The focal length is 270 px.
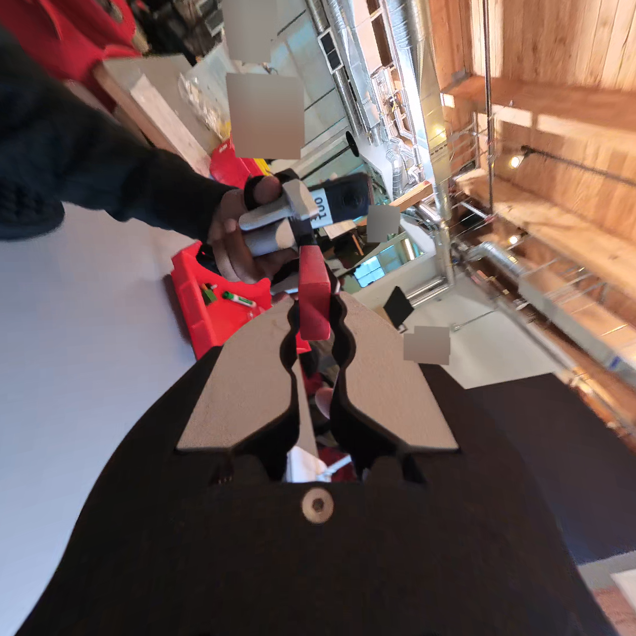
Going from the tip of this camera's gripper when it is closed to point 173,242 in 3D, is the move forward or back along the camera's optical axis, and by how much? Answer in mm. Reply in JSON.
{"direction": "forward", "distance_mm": 401}

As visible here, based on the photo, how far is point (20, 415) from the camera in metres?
0.221

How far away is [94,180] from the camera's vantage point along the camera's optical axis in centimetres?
25.4

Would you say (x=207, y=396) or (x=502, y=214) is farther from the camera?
(x=502, y=214)

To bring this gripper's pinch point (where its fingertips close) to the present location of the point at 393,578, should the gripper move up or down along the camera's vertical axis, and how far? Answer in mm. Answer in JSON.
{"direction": "down", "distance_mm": 49}

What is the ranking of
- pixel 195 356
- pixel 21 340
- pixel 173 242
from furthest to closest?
pixel 173 242 > pixel 195 356 > pixel 21 340

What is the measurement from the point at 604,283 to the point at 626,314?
477 mm

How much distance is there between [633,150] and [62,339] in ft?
10.507

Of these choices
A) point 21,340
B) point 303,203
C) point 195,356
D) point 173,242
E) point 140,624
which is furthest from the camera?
point 173,242

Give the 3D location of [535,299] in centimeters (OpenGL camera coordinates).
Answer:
(255.2, 21.5, -312.6)

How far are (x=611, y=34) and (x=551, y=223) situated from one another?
162.1 cm

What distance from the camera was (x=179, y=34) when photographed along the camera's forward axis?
2306 mm

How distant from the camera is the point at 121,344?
332 mm

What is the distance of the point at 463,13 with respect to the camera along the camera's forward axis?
10.027ft

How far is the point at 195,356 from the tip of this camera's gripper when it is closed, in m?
0.365

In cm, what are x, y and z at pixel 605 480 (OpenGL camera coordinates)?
(47.8, -27.1, -44.3)

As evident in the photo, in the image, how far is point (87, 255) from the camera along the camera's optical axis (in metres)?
0.352

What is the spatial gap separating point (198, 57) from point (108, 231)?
9.702 ft

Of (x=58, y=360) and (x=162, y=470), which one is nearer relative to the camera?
(x=162, y=470)

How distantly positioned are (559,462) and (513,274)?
364.3cm

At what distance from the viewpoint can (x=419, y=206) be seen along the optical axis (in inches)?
185.01

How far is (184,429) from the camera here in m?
0.067

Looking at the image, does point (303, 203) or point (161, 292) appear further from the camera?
point (161, 292)

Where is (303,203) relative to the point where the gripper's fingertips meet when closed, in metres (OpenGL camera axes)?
(-0.009, 0.065, -0.028)

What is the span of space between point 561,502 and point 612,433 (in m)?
0.190

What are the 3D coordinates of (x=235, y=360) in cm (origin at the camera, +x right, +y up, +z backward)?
(-2.7, -1.4, -8.8)

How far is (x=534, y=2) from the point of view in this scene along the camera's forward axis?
234.1 cm
